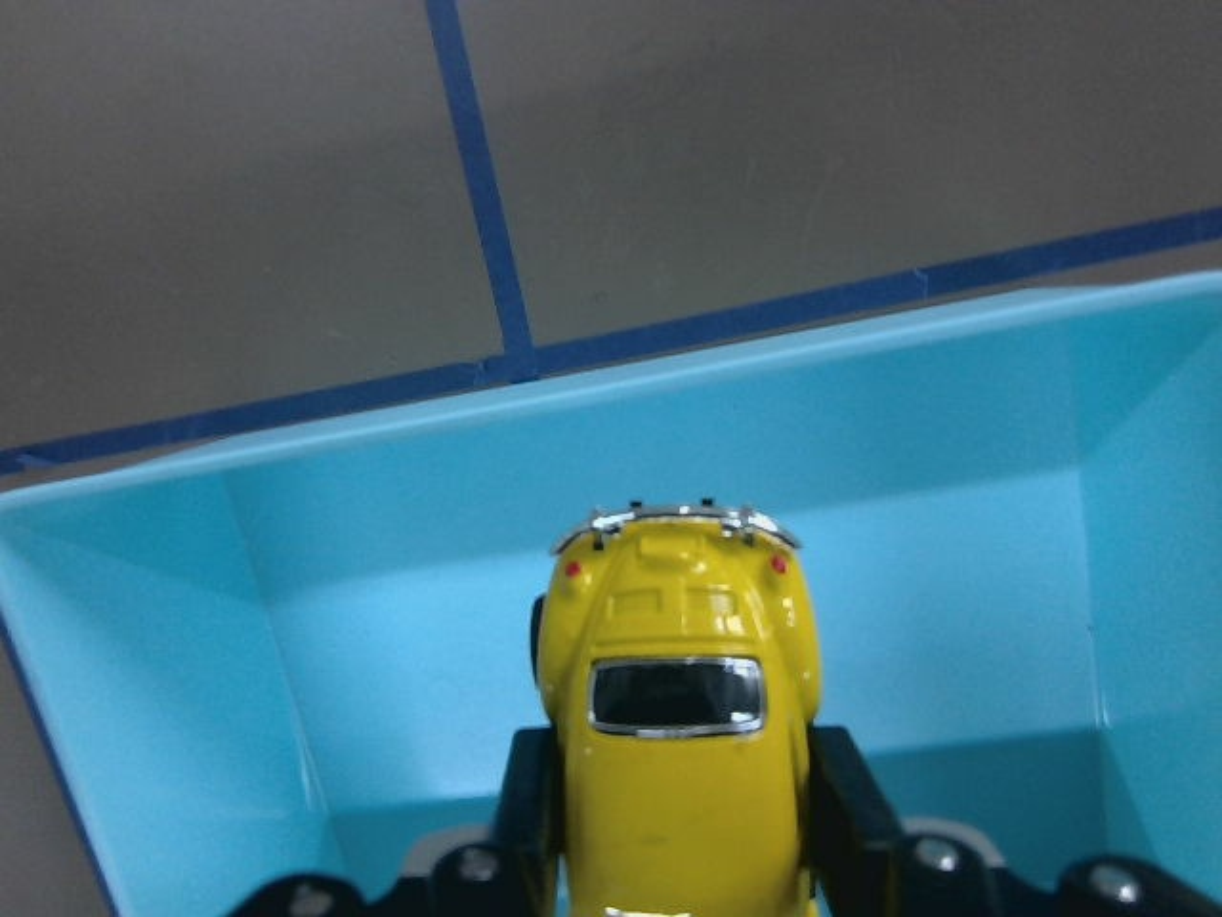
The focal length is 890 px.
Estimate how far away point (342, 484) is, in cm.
32.6
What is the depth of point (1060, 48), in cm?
26.8
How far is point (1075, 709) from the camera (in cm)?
31.3
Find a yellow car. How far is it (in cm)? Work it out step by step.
Position in the image: (676, 644)
Endpoints: (547, 709), (816, 709)
Apparent span = 816 - 547 = 269 px
True span ≈ 4.5 cm
Depth = focal length · true span / apparent span = 890 · 4.5 / 269 = 14.9 cm
